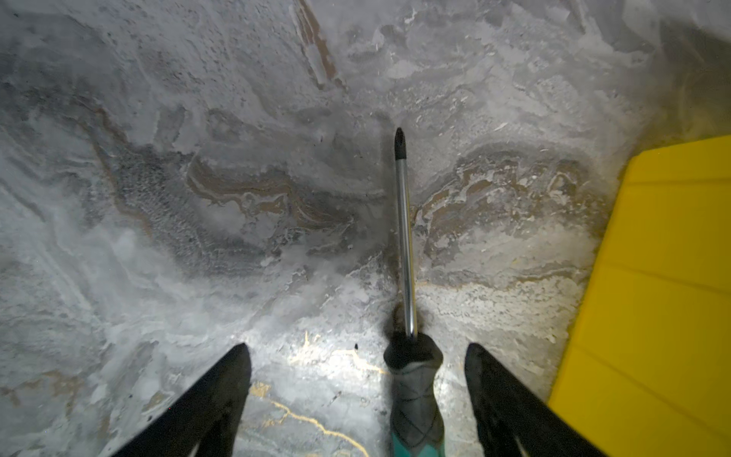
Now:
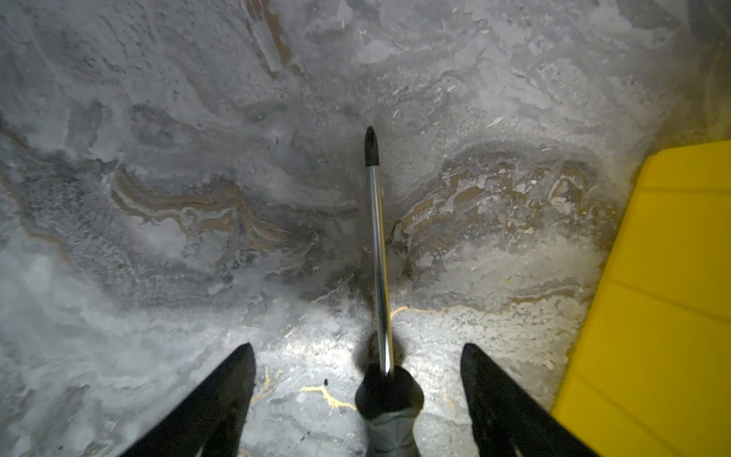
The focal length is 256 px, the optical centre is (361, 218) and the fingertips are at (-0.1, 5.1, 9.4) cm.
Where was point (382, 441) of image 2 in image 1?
[408, 390]
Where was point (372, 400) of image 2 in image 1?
[399, 353]
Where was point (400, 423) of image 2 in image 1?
[424, 373]
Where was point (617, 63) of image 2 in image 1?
[602, 79]
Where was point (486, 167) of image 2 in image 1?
[493, 164]
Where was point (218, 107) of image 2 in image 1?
[275, 112]
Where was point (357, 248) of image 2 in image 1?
[385, 230]
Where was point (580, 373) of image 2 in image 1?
[580, 345]
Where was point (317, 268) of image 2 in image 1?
[351, 246]
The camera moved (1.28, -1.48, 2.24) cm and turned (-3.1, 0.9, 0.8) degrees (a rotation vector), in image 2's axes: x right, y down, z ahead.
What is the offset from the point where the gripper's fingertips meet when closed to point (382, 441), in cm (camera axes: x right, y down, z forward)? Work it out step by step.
Same point in image 1: (408, 390)
Lens distortion: small
Corrected for the turn = (408, 390) rotated by (3.1, -0.9, -0.8) degrees = (405, 370)
Parallax in y = 370 - 441 = -71 px
Pixels from centre = 370 - 218 = 152 px
Depth = (focal length * move down - pixels from centre * move ahead) / parallax = (256 * (-1.48) - 152 * 2.24) / (-71) = (-378.88 - 340.48) / (-71) = -719.36 / (-71) = 10.1 cm
Right of the camera ~ 0.8 cm
Down from the camera ~ 8.3 cm
From the fingertips = (right, down, depth) - fingertips = (0.8, 8.3, 10.1) - (-0.1, 5.1, 9.4) = (0.9, 3.2, 0.7) cm
Between the fingers? no
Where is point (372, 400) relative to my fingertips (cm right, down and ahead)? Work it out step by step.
Same point in image 1: (399, 353)
Lens distortion: small
Corrected for the turn = (399, 353) rotated by (3.1, -0.9, -0.8) degrees = (396, 335)
Parallax in y = 335 - 400 = -65 px
Pixels from centre = 335 - 218 = 117 px
Depth = (focal length * move down - pixels from centre * move ahead) / parallax = (256 * (-1.48) - 117 * 2.24) / (-65) = (-378.88 - 262.08) / (-65) = -640.96 / (-65) = 9.9 cm
Right of the camera ~ 0.4 cm
Down from the camera ~ 6.6 cm
From the fingertips = (right, down, depth) - fingertips = (0.4, 6.6, 9.9) - (-0.1, 5.1, 9.4) = (0.5, 1.5, 0.5) cm
Between the fingers? maybe
